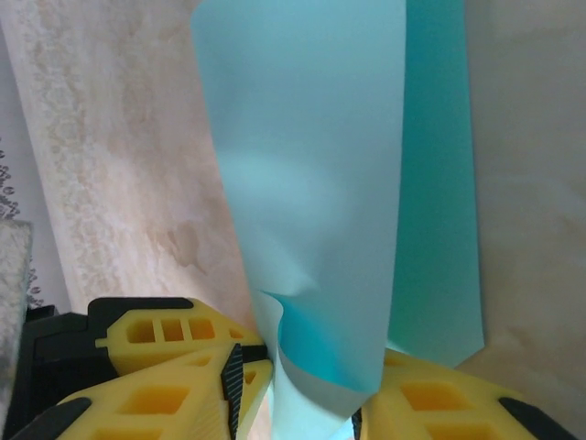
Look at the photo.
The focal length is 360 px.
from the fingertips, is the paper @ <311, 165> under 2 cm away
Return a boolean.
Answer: False
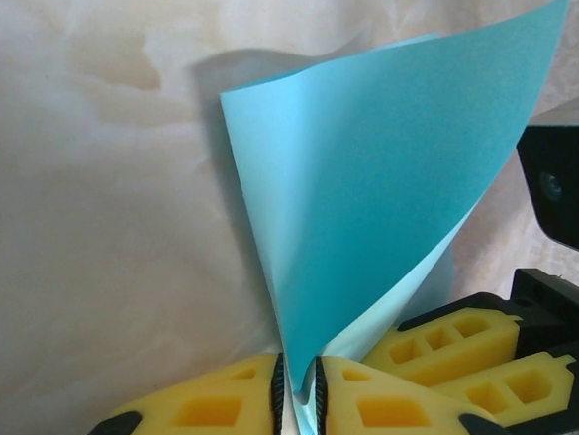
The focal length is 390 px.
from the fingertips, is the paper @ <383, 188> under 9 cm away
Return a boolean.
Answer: True
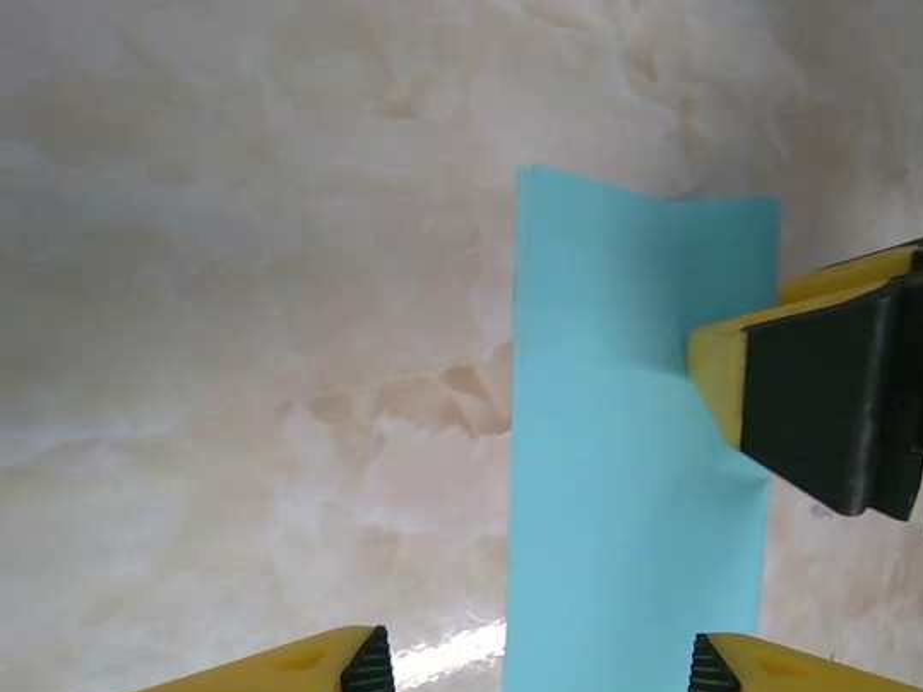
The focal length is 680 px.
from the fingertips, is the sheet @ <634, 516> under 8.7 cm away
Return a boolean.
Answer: False
